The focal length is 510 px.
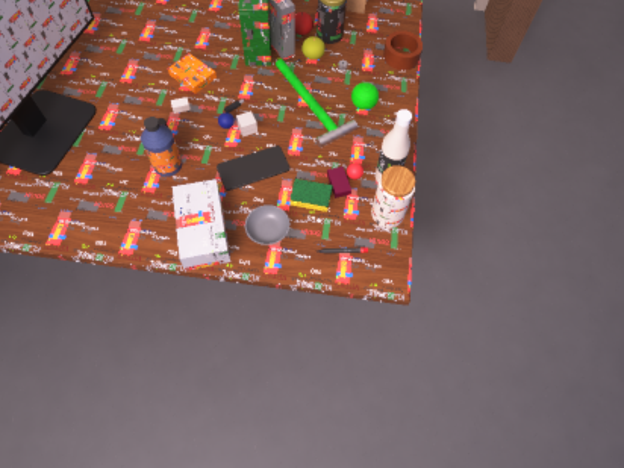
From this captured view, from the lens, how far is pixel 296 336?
176.3cm

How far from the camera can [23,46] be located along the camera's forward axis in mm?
1077

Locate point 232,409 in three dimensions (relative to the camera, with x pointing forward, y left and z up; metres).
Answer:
(1.662, 0.245, -0.545)

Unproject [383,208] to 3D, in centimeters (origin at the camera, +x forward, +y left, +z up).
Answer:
(107.1, -15.4, 5.5)

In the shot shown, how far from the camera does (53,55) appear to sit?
1.17 metres

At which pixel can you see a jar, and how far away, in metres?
(330, 14), 1.293 metres

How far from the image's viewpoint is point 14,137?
121.6 cm

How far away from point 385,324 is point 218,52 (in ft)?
3.43

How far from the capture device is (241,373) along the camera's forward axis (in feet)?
5.61

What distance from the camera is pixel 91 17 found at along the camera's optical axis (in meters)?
1.24

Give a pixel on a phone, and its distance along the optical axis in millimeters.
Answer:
(252,167), 1197 millimeters

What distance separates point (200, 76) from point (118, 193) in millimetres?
367

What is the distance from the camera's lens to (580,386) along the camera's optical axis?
1706 mm

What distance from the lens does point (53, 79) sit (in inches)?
51.49

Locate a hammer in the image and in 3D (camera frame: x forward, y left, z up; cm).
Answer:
(317, 109), at (125.8, -1.4, 31.3)

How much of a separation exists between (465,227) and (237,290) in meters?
0.90
